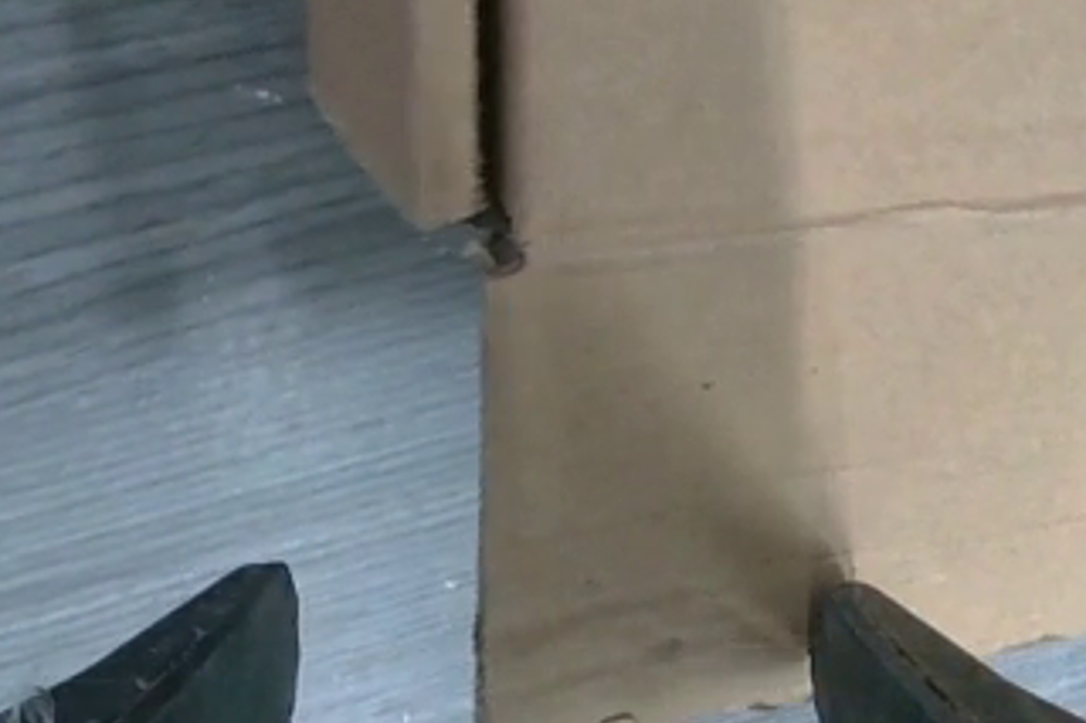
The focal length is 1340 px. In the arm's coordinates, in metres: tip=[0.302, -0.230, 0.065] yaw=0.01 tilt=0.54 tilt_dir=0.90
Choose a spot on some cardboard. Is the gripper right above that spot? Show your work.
Cardboard: at (1046, 83)
Where the gripper would land: (541, 589)
Offset right in the image ≈ 0.046 m
Offset up in the image ≈ 0.057 m
Image right, in the arm's axes = (cos(yaw), sin(yaw)) = (cos(0.01), sin(0.01)) = (1.000, 0.010)
Image up, in the arm's axes = (-sin(yaw), cos(yaw)) = (-0.010, 1.000)
Move = offset right × image right + offset up × image up = 0.046 × (1.000, 0.010) + 0.057 × (-0.010, 1.000) = (0.045, 0.057) m
New position = tip + move = (0.302, -0.230) + (0.045, 0.057) = (0.347, -0.173) m
Length of the move = √(0.045² + 0.057²) = 0.073 m
Lined up (within 0.02 m)? 0.073 ≥ 0.02, so no
